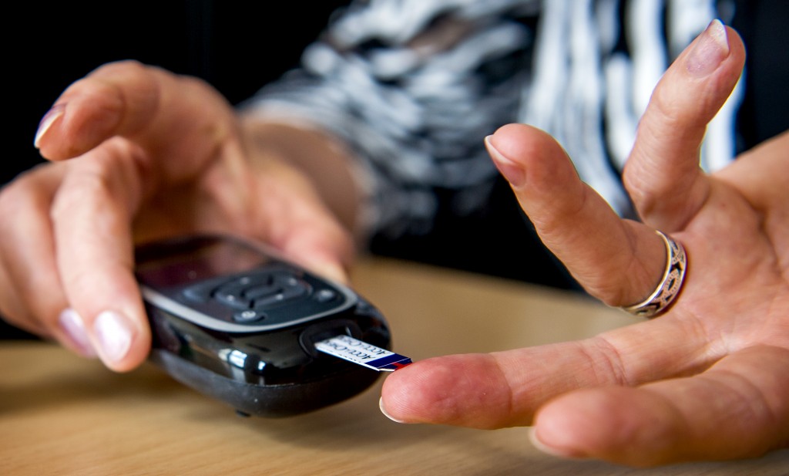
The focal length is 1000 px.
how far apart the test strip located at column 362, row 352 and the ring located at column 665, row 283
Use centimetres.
7.1 centimetres
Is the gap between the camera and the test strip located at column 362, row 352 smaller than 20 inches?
yes
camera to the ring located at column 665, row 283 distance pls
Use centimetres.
22.9 centimetres
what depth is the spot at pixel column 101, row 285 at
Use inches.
10.2 inches
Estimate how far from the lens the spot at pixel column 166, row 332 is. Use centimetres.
25.0 centimetres
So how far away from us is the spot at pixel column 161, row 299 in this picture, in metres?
0.259 metres
